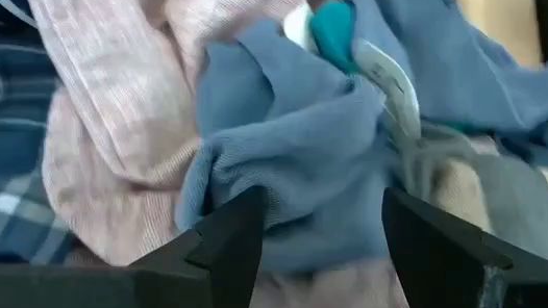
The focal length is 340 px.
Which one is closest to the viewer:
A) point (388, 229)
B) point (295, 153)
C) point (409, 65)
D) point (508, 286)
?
point (508, 286)

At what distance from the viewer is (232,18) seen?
0.487ft

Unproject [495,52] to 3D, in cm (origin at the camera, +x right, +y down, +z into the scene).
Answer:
(12.1, -5.5, 17.8)

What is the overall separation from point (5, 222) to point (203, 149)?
3.02 inches

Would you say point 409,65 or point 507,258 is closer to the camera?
point 507,258

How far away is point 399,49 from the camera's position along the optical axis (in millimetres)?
169

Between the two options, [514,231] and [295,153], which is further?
[514,231]

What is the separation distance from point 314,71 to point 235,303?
3.91 inches

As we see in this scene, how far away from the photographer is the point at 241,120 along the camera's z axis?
5.55 inches

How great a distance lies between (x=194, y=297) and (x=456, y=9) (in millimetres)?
180

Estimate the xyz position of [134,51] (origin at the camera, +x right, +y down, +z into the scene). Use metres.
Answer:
(-0.059, -0.044, 0.143)

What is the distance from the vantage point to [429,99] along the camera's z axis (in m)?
0.163

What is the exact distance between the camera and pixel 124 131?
0.439 feet

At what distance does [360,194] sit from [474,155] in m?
0.059

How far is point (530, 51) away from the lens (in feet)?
0.818

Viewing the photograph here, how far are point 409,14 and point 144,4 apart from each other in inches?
5.18

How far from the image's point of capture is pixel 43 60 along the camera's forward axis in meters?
0.146

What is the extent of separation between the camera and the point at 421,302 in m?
0.079

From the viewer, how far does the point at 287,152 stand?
0.119m

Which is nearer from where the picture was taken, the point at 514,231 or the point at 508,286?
the point at 508,286

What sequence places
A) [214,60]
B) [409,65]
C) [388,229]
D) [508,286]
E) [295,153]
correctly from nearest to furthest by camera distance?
1. [508,286]
2. [388,229]
3. [295,153]
4. [214,60]
5. [409,65]

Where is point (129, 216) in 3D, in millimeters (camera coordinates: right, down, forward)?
(-54, 24, 129)

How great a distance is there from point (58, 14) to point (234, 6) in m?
0.069
